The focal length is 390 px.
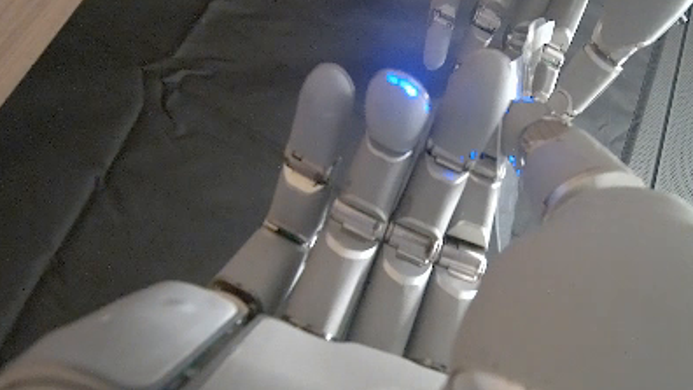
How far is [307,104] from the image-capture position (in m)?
0.099

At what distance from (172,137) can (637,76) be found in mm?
930

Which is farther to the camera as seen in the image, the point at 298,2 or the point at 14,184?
the point at 298,2

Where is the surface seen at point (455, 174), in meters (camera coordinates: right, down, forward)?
(0.030, -0.005, 0.105)

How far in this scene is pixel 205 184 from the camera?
1.539 feet

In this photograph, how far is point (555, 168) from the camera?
3.14 inches

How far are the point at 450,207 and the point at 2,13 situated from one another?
0.379 meters

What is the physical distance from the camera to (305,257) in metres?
0.111

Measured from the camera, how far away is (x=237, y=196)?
1.566ft

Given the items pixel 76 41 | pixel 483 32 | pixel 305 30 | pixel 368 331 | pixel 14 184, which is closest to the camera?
pixel 368 331

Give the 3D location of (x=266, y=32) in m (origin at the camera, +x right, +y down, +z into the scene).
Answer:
(-0.094, -0.184, 0.543)

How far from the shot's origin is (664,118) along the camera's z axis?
1.540m

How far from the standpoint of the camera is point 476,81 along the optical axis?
0.305 feet

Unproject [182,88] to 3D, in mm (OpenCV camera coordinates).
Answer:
(-177, -105, 491)

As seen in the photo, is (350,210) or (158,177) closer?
(350,210)

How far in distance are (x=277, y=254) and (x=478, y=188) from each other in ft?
0.199

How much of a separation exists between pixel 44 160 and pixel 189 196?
0.123m

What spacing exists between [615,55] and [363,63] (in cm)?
42.0

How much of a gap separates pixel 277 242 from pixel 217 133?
0.407 meters

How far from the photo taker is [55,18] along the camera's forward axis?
41.2cm

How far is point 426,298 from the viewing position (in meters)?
0.111

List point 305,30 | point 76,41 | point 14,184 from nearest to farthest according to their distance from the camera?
1. point 14,184
2. point 76,41
3. point 305,30
